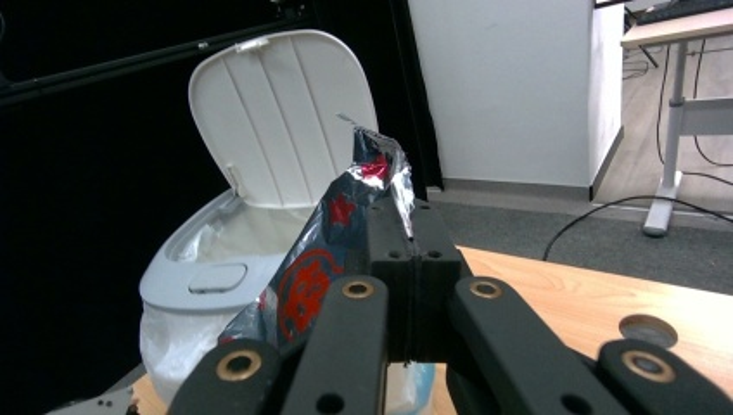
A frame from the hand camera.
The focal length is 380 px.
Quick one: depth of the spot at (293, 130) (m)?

Roughly 0.33 m.

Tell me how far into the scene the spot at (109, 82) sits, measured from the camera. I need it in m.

Depth: 1.05 m.

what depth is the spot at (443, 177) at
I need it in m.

Estimated at 2.07 m.

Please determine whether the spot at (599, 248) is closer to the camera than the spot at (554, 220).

Yes

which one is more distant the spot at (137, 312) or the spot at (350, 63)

Farther: the spot at (137, 312)

